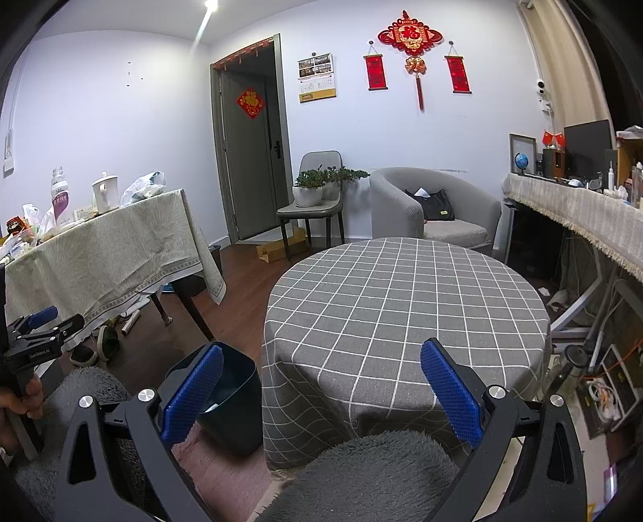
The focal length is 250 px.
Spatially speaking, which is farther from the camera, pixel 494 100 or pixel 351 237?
pixel 351 237

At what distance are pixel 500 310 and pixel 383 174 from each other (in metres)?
1.300

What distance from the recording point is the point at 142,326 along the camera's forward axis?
123.3cm

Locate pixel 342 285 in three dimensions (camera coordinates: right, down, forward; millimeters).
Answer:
(36, 24, 427)

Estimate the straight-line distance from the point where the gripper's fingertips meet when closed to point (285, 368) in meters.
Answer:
0.189

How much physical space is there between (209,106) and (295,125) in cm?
107.6

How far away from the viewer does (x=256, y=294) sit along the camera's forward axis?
4.932ft

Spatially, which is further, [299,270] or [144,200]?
[144,200]

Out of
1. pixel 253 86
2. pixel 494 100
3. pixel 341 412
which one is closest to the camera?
pixel 341 412

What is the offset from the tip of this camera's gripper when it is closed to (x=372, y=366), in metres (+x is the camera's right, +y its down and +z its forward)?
(0.054, 0.066, 0.121)

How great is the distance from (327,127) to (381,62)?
711 mm

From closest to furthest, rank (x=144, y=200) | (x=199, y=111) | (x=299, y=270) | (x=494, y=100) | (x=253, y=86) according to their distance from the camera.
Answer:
(x=299, y=270), (x=144, y=200), (x=494, y=100), (x=199, y=111), (x=253, y=86)

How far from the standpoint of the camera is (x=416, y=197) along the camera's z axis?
1.507 metres

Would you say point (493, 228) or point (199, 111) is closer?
point (493, 228)

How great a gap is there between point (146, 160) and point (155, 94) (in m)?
0.635

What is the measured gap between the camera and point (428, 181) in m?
1.474

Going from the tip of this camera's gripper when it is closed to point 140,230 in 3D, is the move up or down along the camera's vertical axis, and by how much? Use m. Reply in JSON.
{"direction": "up", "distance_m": 0.156}

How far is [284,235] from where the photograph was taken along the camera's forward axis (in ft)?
5.732

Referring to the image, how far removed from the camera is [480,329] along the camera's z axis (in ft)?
0.889

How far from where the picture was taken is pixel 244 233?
2.711 metres

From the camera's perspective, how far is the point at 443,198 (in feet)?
4.656

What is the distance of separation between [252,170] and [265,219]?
633 mm

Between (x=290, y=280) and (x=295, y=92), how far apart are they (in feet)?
6.346

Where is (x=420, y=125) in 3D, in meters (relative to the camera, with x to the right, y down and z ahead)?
(0.714, -1.049, 1.444)

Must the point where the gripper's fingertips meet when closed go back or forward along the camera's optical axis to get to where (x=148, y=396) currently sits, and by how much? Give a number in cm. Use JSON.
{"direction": "back", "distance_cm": 6.9}

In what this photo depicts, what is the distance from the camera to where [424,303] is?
0.349 metres

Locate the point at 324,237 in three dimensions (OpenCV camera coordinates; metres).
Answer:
(0.023, -0.287, 2.125)
